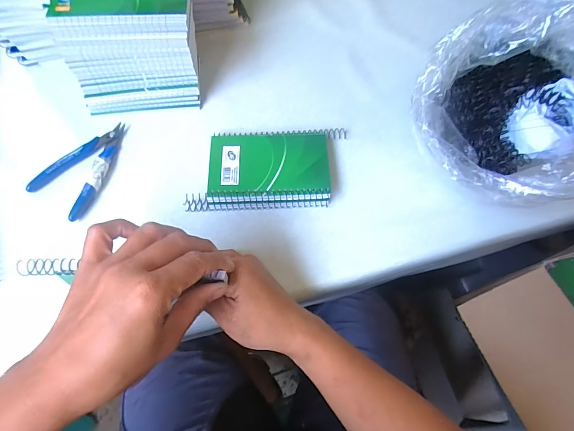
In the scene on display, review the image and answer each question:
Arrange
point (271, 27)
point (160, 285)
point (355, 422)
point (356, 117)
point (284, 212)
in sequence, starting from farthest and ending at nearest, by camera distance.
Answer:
1. point (271, 27)
2. point (356, 117)
3. point (284, 212)
4. point (355, 422)
5. point (160, 285)

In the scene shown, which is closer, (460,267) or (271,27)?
(271,27)

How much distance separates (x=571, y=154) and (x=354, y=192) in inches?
7.57

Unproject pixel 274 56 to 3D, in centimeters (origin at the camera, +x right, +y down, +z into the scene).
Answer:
(-1.6, -21.6, 45.5)

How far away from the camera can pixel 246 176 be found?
14.12 inches

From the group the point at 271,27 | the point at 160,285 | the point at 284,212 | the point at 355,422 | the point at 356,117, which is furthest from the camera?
the point at 271,27

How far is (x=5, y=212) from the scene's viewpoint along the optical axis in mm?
357

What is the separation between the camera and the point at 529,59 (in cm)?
33.1

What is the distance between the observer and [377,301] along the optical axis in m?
0.489

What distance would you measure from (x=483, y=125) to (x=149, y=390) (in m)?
0.498

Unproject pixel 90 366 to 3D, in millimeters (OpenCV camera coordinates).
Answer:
(-109, 84, 186)

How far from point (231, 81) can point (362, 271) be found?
0.294 metres

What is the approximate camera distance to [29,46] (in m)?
0.422

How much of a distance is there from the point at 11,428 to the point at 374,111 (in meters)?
0.425

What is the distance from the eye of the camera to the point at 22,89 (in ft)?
1.376

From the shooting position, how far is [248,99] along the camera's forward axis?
1.405 feet

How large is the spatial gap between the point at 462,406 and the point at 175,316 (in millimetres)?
879

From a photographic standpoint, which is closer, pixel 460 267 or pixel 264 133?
pixel 264 133

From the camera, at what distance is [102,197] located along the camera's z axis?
14.38 inches

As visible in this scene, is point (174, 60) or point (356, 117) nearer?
point (174, 60)

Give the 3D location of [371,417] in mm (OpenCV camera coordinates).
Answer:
(66, 158, 262)

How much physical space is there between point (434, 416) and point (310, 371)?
10.3 centimetres

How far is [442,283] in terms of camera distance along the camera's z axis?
33.04 inches
